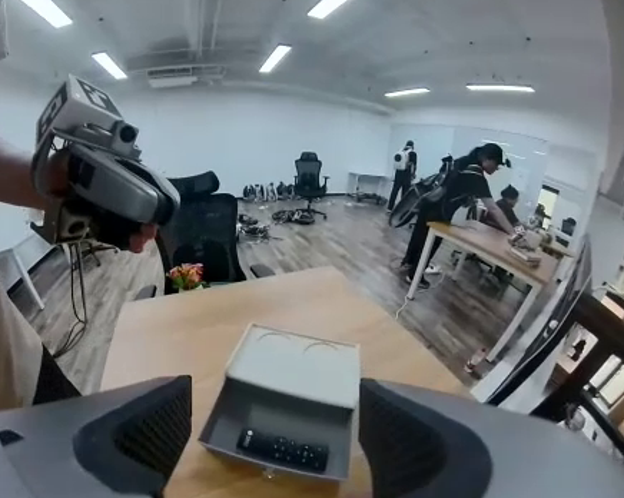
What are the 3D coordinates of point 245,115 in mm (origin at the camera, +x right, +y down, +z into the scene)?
(-1487, -3275, 4694)

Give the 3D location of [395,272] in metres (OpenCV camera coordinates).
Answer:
(1.017, 0.269, 2.571)

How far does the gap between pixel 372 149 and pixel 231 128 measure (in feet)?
13.27

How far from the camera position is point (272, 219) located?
4062mm

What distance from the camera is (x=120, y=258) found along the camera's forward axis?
225.4 cm

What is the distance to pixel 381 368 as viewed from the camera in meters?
0.46

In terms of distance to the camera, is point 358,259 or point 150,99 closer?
point 358,259

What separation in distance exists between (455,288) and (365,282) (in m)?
1.15

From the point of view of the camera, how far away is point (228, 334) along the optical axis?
0.50 m

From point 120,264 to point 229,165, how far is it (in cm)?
361.5

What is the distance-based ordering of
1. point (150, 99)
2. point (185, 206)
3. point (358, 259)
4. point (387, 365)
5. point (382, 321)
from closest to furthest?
point (387, 365)
point (382, 321)
point (185, 206)
point (358, 259)
point (150, 99)

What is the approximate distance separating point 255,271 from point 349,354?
28.63 inches

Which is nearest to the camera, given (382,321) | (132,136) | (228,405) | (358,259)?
(132,136)

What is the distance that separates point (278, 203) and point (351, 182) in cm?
244.7

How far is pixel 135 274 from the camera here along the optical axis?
77.54 inches

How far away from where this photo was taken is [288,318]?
58.8cm

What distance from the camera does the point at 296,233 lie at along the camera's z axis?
11.274 feet

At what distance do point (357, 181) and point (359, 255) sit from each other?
4.12 metres

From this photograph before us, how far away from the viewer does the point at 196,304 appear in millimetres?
588

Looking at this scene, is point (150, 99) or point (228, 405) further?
point (150, 99)

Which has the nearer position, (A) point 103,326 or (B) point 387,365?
(B) point 387,365

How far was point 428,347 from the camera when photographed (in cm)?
148.9

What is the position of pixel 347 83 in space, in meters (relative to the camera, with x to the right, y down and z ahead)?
(0.997, -4.180, 4.920)
